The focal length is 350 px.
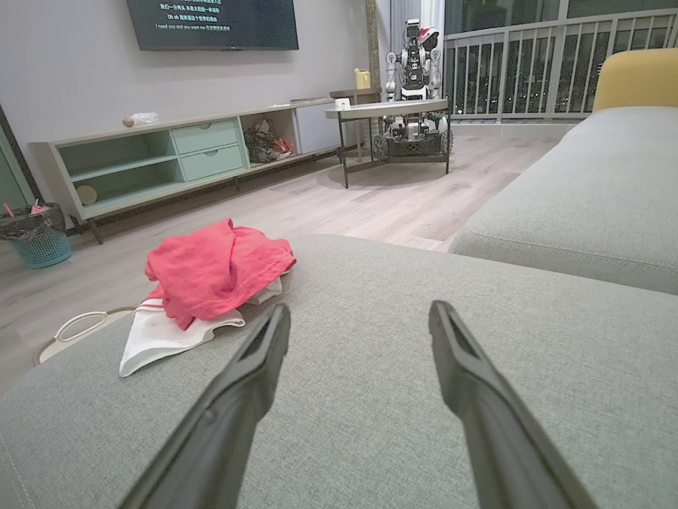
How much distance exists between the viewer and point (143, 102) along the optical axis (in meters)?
2.01

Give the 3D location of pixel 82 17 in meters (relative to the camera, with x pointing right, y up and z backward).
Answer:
(-1.259, 1.164, -1.708)

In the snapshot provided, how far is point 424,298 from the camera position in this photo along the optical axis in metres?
0.37

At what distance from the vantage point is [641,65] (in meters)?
1.77

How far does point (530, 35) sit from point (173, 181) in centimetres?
292.6

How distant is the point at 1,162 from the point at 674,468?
2541 mm

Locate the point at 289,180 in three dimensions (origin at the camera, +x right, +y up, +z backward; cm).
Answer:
(-34.6, 52.6, -253.2)

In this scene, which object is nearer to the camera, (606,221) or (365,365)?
(365,365)

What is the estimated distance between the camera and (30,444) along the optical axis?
0.30 m

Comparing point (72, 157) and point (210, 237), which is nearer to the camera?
point (210, 237)

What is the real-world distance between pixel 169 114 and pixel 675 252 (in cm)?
237.9

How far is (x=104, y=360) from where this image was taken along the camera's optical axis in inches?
14.44

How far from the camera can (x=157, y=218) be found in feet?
6.82

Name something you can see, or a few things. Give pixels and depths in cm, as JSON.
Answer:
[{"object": "garment", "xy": [209, 279], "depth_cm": 35.5}]

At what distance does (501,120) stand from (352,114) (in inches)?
73.45

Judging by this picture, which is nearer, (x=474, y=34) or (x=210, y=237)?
(x=210, y=237)

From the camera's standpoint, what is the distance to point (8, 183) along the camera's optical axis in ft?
5.98

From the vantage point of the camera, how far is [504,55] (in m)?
2.90
